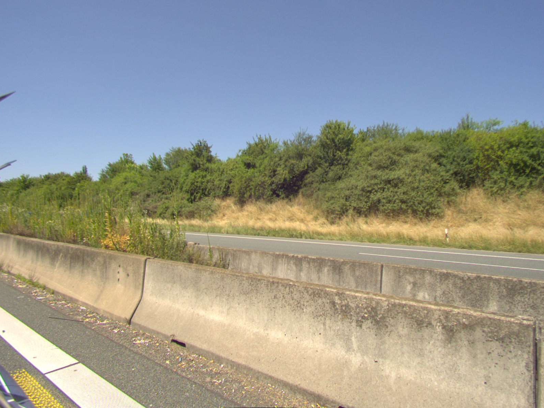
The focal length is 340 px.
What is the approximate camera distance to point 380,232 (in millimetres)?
20925

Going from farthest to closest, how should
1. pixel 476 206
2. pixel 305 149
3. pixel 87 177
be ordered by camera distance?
pixel 87 177
pixel 305 149
pixel 476 206

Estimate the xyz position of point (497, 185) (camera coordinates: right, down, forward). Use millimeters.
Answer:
(14841, -1157, 22641)

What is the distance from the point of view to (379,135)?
31.7 m

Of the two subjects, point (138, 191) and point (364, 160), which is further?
point (138, 191)

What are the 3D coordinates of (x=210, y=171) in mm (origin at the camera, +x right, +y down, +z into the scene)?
(-7824, -4025, 42708)

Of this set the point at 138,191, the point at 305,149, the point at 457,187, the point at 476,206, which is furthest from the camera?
the point at 138,191

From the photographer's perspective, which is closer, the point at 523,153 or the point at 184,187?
the point at 523,153

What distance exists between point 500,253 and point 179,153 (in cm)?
4634

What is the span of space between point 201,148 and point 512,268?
3944 cm

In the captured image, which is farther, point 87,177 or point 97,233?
point 87,177

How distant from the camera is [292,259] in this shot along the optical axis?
1147cm

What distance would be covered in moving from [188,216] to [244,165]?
8.55 meters

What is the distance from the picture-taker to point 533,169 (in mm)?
22238

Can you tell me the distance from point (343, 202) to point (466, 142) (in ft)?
32.2

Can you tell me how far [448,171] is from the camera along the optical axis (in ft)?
81.6

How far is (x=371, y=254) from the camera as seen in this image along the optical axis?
45.3 ft

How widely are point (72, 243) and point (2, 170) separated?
955 cm

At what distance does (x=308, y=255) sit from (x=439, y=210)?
553 inches

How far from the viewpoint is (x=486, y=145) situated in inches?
960

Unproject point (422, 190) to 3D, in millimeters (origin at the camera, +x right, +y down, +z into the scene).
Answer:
(10530, -945, 23990)

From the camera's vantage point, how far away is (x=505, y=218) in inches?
796

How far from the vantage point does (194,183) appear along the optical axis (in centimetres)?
4095
